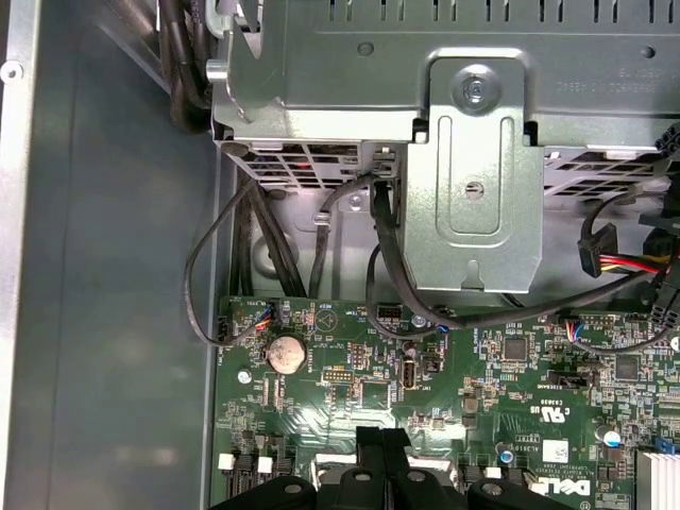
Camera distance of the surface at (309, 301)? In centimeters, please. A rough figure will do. roughly 23 centimeters
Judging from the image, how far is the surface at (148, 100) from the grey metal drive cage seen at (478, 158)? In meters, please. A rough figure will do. roughly 0.12 meters
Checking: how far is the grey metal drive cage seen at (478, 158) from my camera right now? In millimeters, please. roughly 148 millimeters
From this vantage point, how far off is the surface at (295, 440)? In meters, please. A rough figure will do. roughly 0.23 meters
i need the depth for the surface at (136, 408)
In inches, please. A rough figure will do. roughly 6 inches
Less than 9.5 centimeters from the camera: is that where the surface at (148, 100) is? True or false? false
